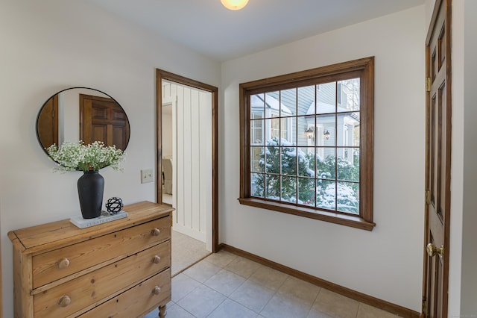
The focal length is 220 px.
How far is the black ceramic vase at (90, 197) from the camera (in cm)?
142.1
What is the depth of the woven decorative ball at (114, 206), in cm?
156.0
